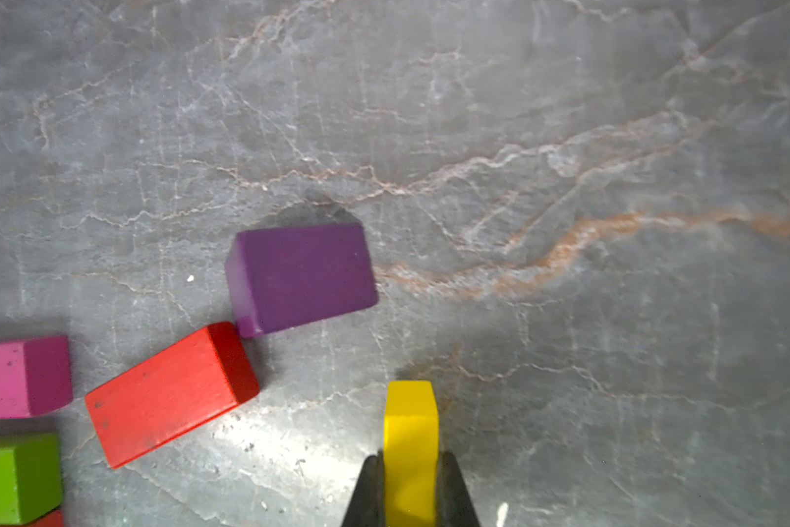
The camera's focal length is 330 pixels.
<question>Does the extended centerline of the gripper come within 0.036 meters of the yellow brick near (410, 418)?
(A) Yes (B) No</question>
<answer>A</answer>
